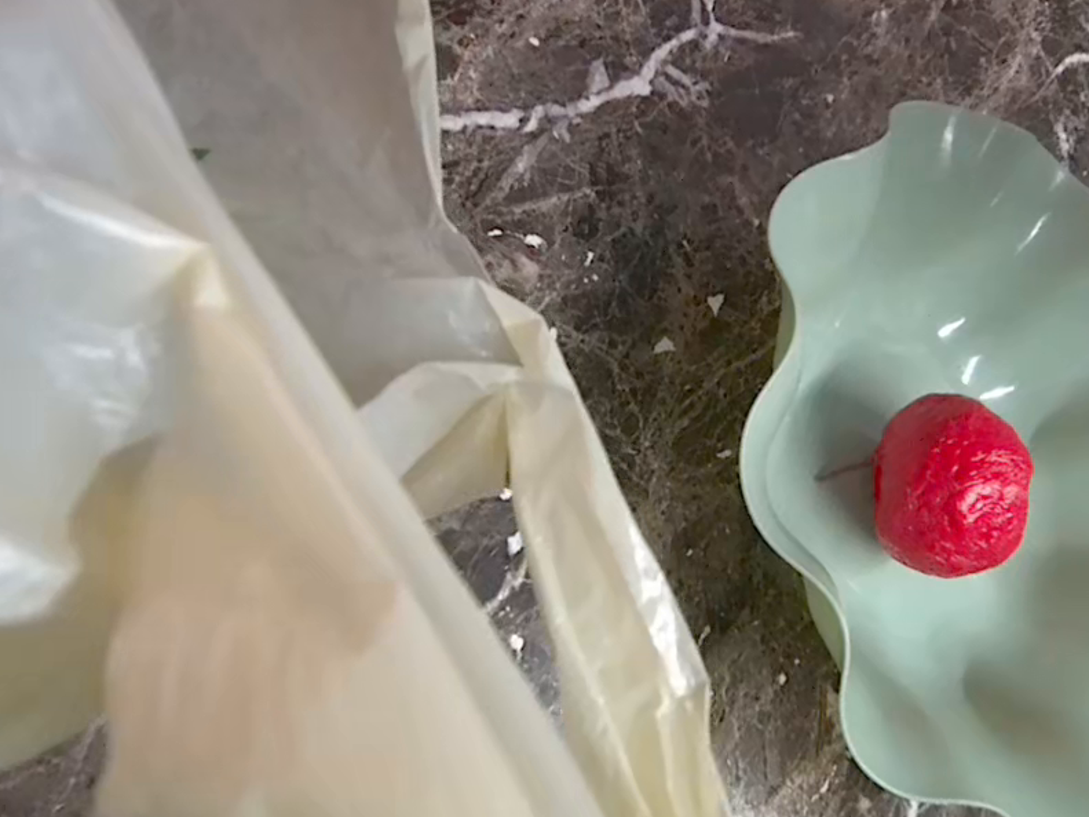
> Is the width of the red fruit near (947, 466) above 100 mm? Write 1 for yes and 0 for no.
0
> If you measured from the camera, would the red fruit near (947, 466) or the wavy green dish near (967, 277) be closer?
the red fruit
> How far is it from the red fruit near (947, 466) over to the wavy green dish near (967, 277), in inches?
3.8 in
